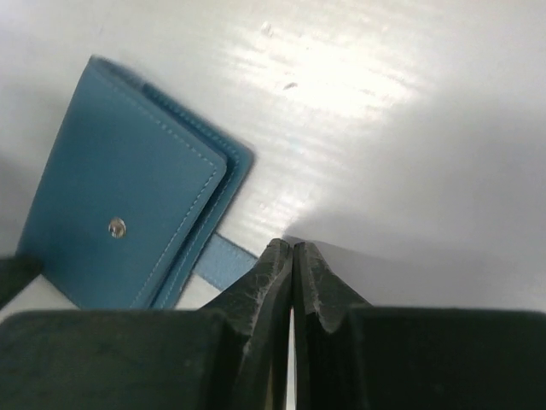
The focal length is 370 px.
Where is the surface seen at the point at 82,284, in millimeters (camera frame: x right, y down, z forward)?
(-90, 37, 180)

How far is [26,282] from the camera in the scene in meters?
0.179

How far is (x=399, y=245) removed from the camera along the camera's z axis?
5.55 inches

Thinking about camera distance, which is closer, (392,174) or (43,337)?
(43,337)

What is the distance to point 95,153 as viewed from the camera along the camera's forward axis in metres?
0.163

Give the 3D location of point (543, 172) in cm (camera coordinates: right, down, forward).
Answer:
(9.3, -1.1, 12.0)

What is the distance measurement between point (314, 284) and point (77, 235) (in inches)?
5.05

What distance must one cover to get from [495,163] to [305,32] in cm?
8.4

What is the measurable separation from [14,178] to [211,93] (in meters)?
0.123

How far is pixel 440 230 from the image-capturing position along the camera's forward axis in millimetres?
135

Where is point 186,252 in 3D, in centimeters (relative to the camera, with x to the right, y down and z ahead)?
(-3.7, 2.1, 16.3)

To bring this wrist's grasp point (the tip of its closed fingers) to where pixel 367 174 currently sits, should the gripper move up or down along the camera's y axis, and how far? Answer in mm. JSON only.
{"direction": "up", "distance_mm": 29}

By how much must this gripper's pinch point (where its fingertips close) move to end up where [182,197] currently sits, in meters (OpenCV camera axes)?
(-0.045, -0.021, 0.003)

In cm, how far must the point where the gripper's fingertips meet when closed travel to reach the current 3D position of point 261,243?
1.7

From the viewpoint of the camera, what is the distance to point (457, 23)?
12.1 centimetres

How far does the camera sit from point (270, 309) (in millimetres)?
81

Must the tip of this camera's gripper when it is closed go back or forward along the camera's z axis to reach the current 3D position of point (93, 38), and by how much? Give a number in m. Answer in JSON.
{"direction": "forward", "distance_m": 0.020}

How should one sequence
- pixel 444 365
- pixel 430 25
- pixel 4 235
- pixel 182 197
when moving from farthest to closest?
pixel 4 235 > pixel 182 197 > pixel 430 25 > pixel 444 365

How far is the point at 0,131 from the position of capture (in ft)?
0.650

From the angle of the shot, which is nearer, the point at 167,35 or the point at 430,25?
the point at 430,25

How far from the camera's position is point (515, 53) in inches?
4.58

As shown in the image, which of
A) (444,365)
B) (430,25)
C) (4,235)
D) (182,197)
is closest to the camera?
(444,365)

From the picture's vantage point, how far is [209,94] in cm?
15.6

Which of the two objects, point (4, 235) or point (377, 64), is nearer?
point (377, 64)

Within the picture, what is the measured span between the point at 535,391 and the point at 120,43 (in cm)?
18.4

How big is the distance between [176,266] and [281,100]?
0.279 ft

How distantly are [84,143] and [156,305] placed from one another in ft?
0.261
